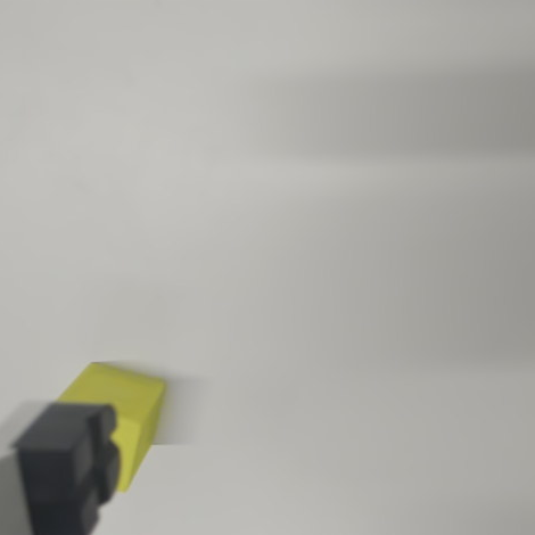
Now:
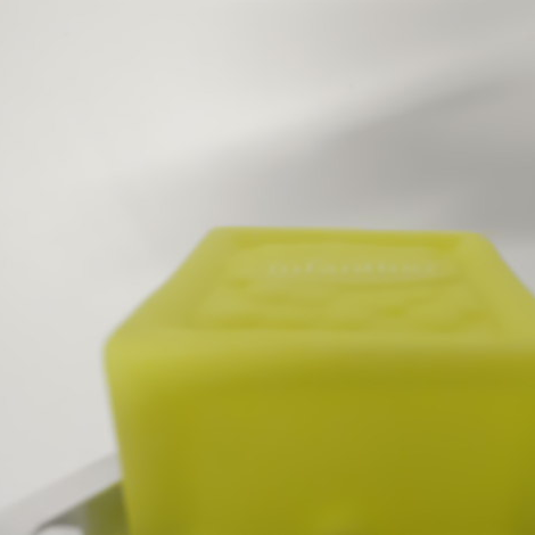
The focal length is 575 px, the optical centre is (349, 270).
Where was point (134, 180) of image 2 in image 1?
[1, 355]
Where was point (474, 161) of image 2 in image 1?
[199, 392]
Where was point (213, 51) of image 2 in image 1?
[63, 304]
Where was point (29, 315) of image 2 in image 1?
out of view
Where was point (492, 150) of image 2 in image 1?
[210, 390]
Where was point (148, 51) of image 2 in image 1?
[25, 295]
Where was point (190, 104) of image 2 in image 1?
[43, 325]
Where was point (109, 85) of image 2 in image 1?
out of view
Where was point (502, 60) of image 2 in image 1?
[222, 348]
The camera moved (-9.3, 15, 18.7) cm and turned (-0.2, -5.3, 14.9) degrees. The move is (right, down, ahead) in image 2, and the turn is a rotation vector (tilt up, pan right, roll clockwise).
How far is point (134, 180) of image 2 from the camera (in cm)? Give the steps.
Same point in image 1: (1, 355)
Lens distortion: small
Corrected for the turn = (1, 355) rotated by (0.2, 5.3, -14.9) degrees = (101, 425)
Disparity in y = 425 - 180 = 245 px
Pixels from centre = 425 - 270 = 155 px
Depth = (focal length * move down - pixels from centre * move ahead) / disparity = (575 * 15 - 155 * 18.7) / 245 = (8625 - 2898.5) / 245 = 5726.5 / 245 = 23.4 cm
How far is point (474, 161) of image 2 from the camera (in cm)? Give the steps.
Same point in image 1: (199, 392)
Lens distortion: small
Corrected for the turn = (199, 392) rotated by (0.2, 5.3, -14.9) degrees = (289, 415)
Disparity in y = 415 - 161 = 254 px
Pixels from centre = 415 - 270 = 145 px
Depth = (focal length * move down - pixels from centre * move ahead) / disparity = (575 * 15 - 145 * 18.7) / 254 = (8625 - 2711.5) / 254 = 5913.5 / 254 = 23.3 cm
